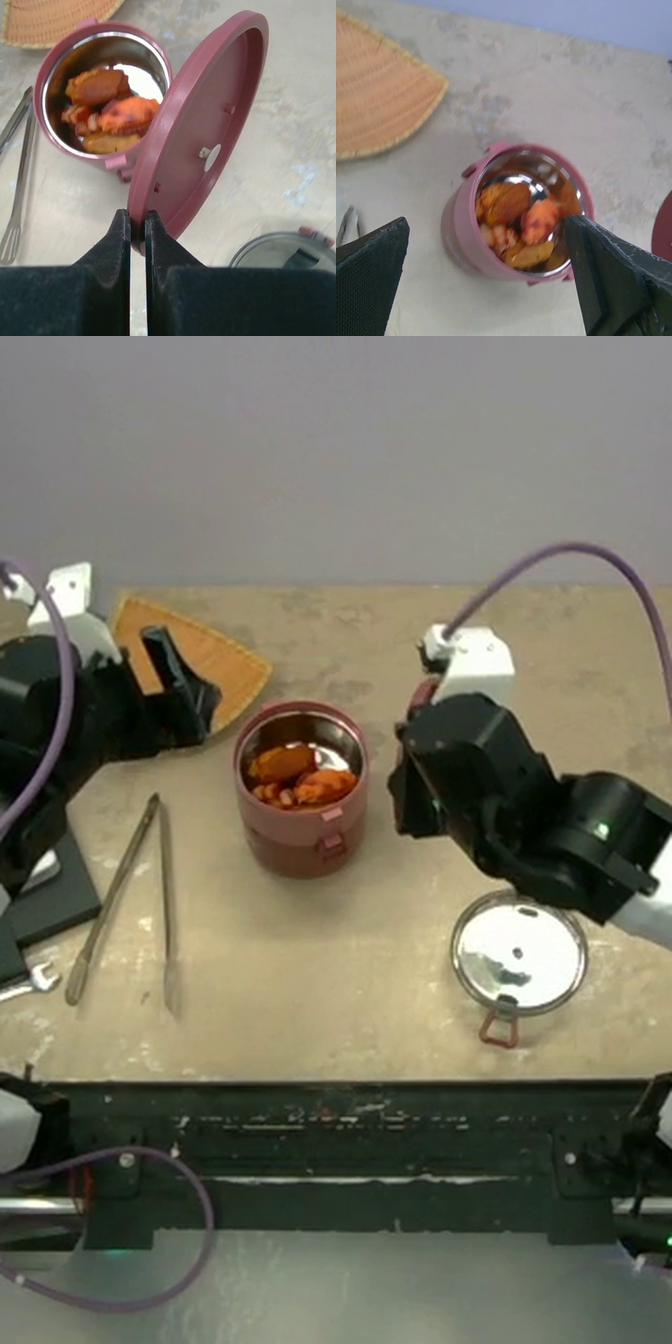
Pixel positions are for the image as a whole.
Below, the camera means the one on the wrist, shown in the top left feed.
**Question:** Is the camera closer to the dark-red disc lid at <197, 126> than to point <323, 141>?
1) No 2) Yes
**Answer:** 2

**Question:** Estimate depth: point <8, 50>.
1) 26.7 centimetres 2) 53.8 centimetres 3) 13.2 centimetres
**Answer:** 2

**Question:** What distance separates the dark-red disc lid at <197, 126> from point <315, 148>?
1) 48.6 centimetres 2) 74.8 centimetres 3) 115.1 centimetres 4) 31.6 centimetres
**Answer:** 4

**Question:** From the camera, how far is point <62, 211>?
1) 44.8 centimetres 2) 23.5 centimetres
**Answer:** 1

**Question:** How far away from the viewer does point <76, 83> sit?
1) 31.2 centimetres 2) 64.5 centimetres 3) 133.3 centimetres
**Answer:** 1

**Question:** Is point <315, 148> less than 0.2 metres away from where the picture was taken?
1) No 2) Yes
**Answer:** 1

